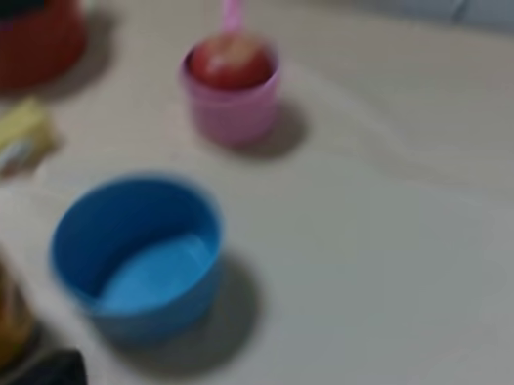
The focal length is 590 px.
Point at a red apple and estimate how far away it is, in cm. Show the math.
Location: (230, 61)
Endpoints: (187, 69), (269, 54)
Span in pixels = sqrt((269 - 187)^2 + (69 - 54)^2) = 83 px
Actual span ≈ 7.0 cm
Depth = focal length * actual span / span in pixels = 590 * 7.0 / 83 = 49.8 cm
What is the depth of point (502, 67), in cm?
58.6
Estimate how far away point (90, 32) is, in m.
0.633
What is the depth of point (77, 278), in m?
0.409
